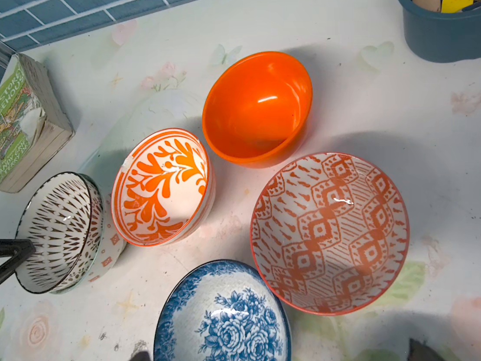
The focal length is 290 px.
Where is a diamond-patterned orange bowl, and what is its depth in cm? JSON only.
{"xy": [329, 222], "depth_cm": 26.6}
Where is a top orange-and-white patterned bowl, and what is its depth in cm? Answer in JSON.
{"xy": [165, 183], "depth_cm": 32.7}
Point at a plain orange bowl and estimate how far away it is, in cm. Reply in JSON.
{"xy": [258, 105], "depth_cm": 32.1}
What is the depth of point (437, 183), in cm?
25.7
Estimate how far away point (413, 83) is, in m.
0.292
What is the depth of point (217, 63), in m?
0.397
